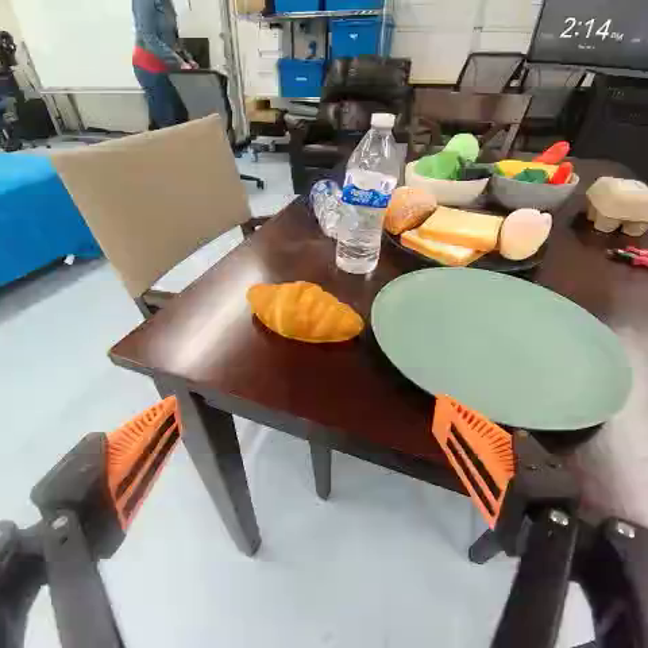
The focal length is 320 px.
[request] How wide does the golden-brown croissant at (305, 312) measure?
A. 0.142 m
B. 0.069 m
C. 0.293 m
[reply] B. 0.069 m
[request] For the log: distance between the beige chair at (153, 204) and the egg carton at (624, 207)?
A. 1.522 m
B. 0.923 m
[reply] B. 0.923 m
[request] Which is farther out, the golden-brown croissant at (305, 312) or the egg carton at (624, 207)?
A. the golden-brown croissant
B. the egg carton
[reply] B. the egg carton
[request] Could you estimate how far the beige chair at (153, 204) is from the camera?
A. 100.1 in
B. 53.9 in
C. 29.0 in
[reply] C. 29.0 in
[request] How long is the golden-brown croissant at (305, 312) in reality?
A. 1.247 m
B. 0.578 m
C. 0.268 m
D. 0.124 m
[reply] D. 0.124 m
